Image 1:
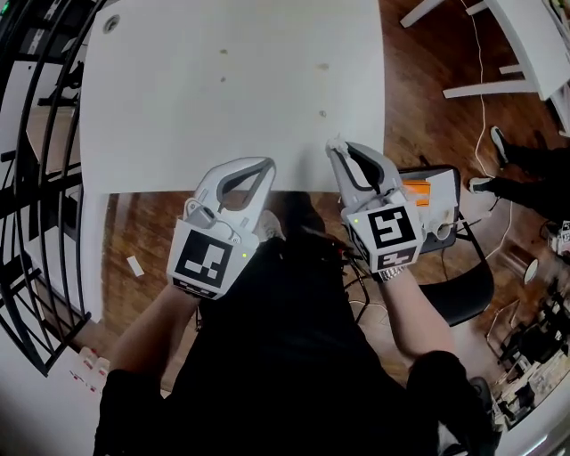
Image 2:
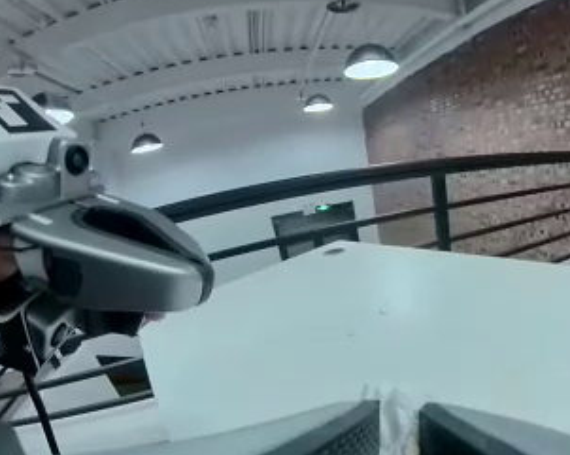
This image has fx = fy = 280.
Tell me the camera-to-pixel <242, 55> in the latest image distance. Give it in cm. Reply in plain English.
Relative to the camera, pixel <242, 55> in the latest image sits at a depth of 417 centimeters.
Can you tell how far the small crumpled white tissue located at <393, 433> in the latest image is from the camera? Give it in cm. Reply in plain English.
The estimated depth of the small crumpled white tissue located at <393, 433> in the latest image from the camera is 9 centimeters.
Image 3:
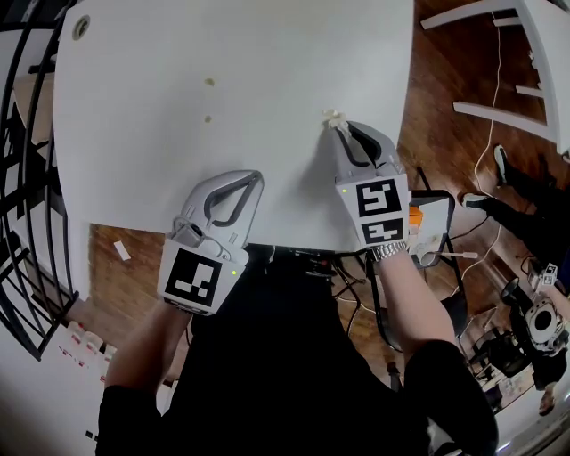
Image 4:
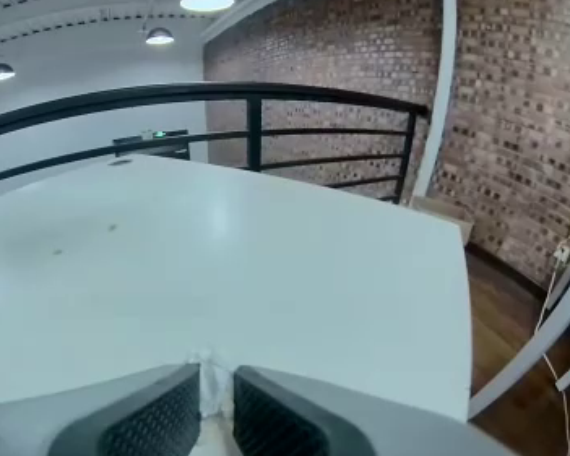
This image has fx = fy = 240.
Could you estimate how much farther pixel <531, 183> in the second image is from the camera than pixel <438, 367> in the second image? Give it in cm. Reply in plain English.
From the viewpoint, pixel <531, 183> in the second image is farther than pixel <438, 367> in the second image by approximately 176 centimeters.
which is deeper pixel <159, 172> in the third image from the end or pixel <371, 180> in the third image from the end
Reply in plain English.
Measured from the camera, the farther of pixel <159, 172> in the third image from the end and pixel <371, 180> in the third image from the end is pixel <159, 172> in the third image from the end.
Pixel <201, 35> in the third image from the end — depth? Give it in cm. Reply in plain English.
The distance between the lens and pixel <201, 35> in the third image from the end is 345 centimeters.
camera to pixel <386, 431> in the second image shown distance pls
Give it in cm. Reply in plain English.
In camera coordinates, pixel <386, 431> in the second image shown has a depth of 9 centimeters.
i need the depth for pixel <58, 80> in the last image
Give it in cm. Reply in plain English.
The camera is separated from pixel <58, 80> in the last image by 317 centimeters.
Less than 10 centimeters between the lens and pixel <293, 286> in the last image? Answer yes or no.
no
